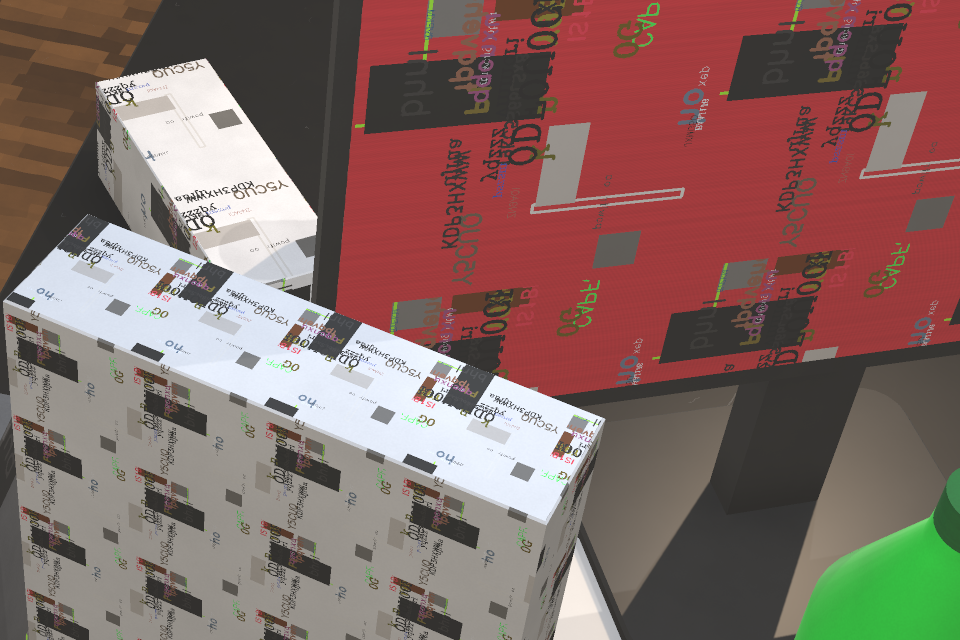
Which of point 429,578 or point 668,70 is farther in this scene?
point 668,70

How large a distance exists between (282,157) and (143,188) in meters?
0.137

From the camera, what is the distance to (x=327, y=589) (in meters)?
0.670

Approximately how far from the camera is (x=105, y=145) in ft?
3.786

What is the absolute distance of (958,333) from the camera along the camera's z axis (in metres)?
0.958

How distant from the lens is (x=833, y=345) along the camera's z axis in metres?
0.935

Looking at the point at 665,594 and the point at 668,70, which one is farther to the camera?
the point at 665,594

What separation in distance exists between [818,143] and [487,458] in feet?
0.943

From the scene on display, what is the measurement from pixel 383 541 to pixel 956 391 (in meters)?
0.591

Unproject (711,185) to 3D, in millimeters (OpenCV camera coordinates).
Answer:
(102, -59, 831)

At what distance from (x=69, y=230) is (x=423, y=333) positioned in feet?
1.256

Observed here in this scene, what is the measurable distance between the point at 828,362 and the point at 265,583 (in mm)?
370

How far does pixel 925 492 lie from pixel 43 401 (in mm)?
565

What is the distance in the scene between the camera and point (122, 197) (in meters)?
1.151

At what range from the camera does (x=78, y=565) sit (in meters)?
0.727

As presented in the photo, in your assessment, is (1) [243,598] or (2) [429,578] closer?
(2) [429,578]

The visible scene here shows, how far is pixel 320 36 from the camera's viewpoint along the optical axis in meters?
1.322

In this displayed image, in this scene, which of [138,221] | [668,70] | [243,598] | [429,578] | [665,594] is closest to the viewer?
[429,578]

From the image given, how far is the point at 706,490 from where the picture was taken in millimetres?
1040

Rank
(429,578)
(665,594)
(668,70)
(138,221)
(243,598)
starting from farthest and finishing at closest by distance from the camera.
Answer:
(138,221), (665,594), (668,70), (243,598), (429,578)

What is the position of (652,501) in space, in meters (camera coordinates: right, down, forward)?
(0.094, 0.099, 1.030)

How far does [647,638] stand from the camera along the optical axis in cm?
96.2

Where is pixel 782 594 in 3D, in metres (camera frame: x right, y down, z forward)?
(0.159, 0.145, 0.993)
